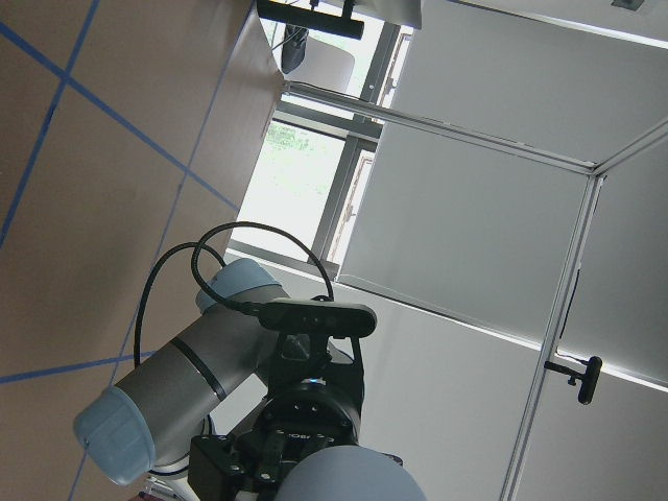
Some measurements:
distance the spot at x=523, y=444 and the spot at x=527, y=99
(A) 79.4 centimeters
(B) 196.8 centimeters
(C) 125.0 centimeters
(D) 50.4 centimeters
(B)
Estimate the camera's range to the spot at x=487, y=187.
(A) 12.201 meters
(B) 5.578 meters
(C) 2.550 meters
(C)
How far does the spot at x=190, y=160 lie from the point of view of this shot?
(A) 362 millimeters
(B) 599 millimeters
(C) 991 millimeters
(C)
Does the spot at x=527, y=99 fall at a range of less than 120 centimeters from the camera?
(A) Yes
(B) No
(B)
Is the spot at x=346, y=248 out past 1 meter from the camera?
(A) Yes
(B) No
(A)
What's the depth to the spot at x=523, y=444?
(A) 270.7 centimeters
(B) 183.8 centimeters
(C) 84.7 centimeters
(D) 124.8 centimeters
(D)
